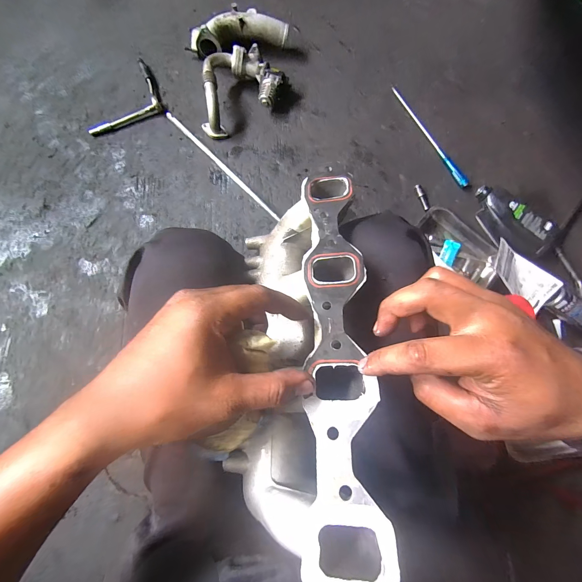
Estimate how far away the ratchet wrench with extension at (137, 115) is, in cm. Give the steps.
Endpoints: (145, 62), (92, 136)
Real size ≈ 27.8 cm
Size in the image = √((145 - 92)² + (136 - 62)²) = 91 px
Focal length ≈ 280 px
Depth = focal length · real size / size in the image = 280 · 27.8 / 91 = 85.5 cm
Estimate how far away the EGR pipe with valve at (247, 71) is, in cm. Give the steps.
Endpoints: (225, 52), (225, 138)
Real size ≈ 25.4 cm
Size in the image = 138 - 52 = 86 px
Depth = focal length · real size / size in the image = 280 · 25.4 / 86 = 82.7 cm
